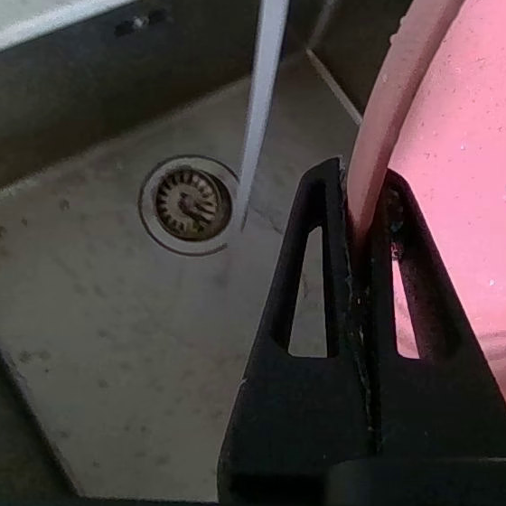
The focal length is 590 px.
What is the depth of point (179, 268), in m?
0.597
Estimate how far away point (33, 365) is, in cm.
53.7
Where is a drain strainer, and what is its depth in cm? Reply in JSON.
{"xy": [189, 186], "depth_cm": 62.2}
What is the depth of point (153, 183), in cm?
61.1
